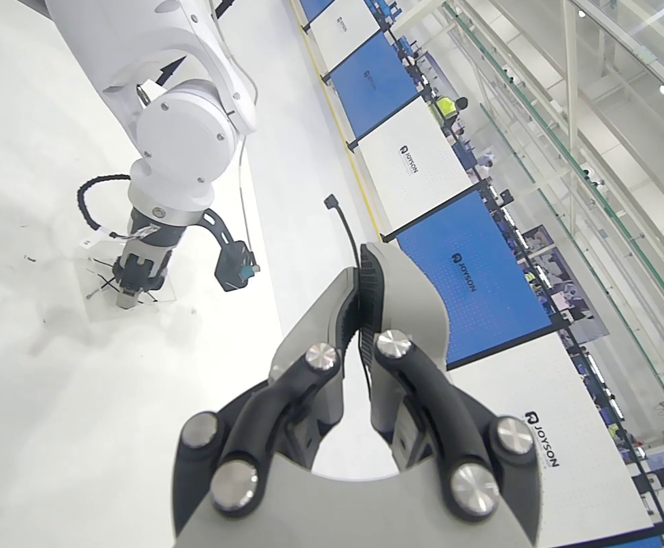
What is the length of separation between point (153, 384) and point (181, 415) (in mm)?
54

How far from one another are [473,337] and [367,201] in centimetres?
205.1

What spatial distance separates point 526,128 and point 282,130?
4.17 m

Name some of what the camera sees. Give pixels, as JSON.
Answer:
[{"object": "black zip tie", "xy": [344, 225]}]

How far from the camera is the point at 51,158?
0.44 m

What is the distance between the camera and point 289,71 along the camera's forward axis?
13.269 feet

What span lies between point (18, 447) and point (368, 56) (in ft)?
17.66

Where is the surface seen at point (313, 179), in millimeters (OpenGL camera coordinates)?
(-142, 900, -3118)

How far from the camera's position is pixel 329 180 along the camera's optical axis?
11.272 ft

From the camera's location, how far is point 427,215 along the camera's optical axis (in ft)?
11.52

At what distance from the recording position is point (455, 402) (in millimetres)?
74

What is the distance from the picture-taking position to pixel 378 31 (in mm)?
4424

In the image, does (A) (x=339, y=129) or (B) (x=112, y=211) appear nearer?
(B) (x=112, y=211)

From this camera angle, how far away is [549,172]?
4805 mm

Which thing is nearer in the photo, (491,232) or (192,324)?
(192,324)

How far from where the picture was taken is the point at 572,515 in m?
2.14

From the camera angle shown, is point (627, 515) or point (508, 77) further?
point (508, 77)

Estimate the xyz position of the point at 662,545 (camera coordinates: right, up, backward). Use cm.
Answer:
(205.0, -169.6, -172.1)
